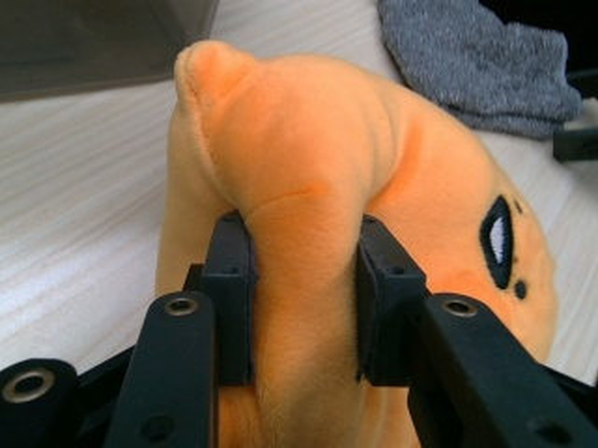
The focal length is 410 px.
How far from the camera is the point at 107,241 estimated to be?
175 millimetres

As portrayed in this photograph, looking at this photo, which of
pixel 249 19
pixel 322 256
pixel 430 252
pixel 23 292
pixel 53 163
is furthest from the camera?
pixel 249 19

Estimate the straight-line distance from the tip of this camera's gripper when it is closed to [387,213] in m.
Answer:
0.028

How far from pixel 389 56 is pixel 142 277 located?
261 mm

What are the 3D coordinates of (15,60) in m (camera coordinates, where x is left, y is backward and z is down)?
(0.135, -0.181, -0.078)

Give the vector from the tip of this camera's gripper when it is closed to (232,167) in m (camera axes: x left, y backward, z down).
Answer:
(0.015, 0.015, -0.022)

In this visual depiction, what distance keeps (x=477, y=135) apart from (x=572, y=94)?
8.4 centimetres

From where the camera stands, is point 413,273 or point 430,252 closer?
point 413,273

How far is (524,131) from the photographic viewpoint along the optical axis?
12.53 inches

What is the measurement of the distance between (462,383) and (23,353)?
154mm

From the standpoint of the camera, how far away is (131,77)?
0.229 meters

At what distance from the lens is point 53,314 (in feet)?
0.502

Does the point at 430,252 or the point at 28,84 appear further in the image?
the point at 28,84

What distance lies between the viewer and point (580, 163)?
0.332 metres

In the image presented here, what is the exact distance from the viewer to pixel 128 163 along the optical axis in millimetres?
200

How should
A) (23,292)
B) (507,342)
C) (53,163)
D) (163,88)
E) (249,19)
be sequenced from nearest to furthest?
1. (507,342)
2. (23,292)
3. (53,163)
4. (163,88)
5. (249,19)

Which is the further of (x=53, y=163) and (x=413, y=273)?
(x=53, y=163)

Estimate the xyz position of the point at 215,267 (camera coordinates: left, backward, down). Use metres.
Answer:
(0.016, -0.078, 0.009)

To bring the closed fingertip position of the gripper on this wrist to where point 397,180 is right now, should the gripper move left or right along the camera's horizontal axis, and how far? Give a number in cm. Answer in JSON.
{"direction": "right", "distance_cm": 2.9}

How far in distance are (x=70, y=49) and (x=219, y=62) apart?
0.439 feet

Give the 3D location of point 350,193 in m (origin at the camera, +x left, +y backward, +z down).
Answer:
(-0.011, -0.092, -0.007)

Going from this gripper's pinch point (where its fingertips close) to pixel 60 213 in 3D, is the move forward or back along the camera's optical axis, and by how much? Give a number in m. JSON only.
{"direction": "forward", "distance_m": 0.061}

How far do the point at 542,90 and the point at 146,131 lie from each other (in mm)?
293

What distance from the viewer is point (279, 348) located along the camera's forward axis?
0.084m

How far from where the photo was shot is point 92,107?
211mm

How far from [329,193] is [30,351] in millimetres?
133

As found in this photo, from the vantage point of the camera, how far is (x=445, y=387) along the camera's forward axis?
0.205ft
